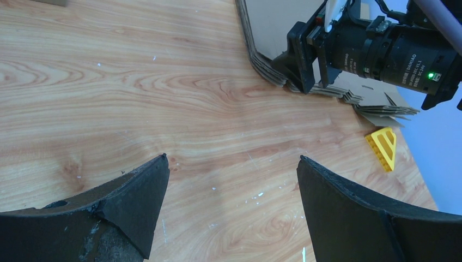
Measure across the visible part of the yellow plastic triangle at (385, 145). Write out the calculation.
Actual size ≈ 8.0 cm
Opposite edges: (377, 131), (394, 160)
Size in the image = √((394 − 377)² + (160 − 131)²) = 34 px
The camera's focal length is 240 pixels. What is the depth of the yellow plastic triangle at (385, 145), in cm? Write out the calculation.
Distance from the camera = focal length × actual size ÷ size in the image = 240 × 8.0 ÷ 34 = 56.5 cm
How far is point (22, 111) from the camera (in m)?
0.197
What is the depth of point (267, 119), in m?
0.366
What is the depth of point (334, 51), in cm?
25.5
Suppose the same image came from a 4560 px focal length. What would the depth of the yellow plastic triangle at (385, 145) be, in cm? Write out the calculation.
Distance from the camera = focal length × actual size ÷ size in the image = 4560 × 8.0 ÷ 34 = 1072.9 cm
